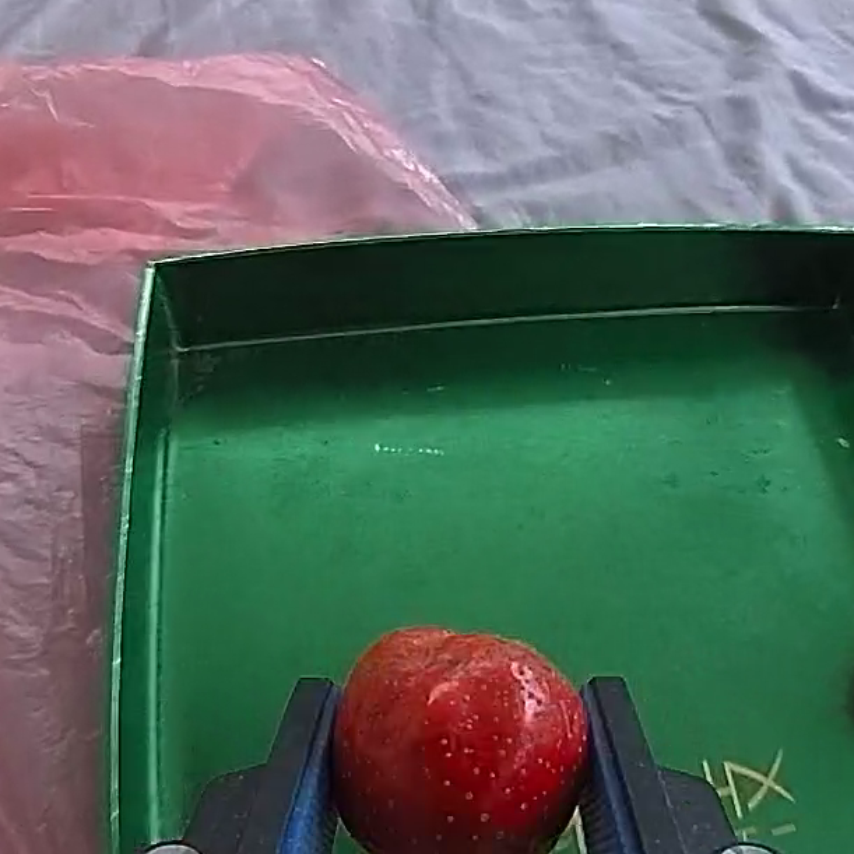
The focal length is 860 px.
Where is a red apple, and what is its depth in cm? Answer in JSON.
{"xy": [459, 740], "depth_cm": 9.5}
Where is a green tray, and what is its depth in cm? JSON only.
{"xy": [684, 463], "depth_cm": 22.5}
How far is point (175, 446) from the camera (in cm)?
22.0
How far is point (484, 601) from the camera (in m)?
0.200
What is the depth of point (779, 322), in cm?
25.7
